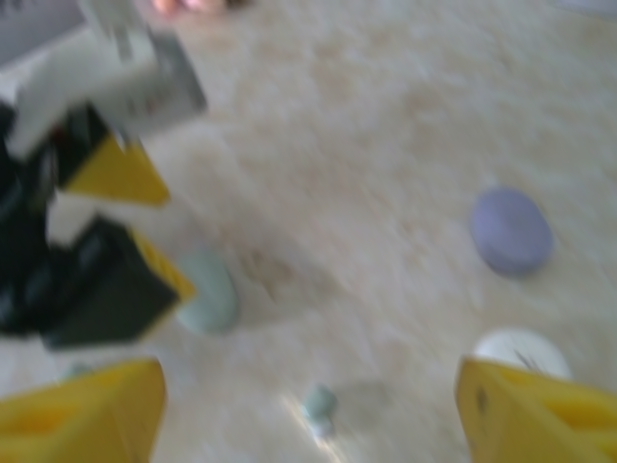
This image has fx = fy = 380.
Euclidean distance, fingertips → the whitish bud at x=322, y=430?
Estimated at 14cm.
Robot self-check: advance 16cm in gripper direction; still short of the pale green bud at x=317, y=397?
no
